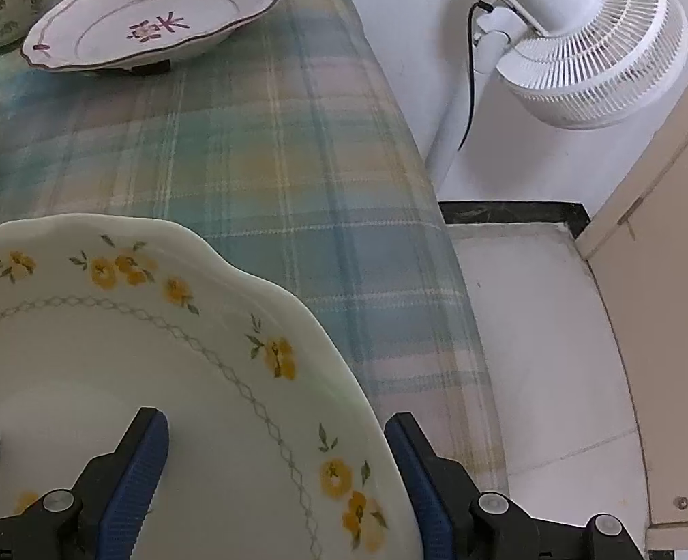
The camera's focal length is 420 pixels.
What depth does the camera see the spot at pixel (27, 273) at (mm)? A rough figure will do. 108 millimetres.
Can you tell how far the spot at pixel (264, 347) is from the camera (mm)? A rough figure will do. 103 millimetres.
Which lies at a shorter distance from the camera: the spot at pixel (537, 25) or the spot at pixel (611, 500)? Should be the spot at pixel (537, 25).
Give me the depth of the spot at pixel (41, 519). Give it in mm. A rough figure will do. It's roughly 54 millimetres from the lens.
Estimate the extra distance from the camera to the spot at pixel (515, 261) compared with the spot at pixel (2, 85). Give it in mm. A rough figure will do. Just about 852 millimetres.
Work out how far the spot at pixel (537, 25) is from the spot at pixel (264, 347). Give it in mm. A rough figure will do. I'd say 486 millimetres.
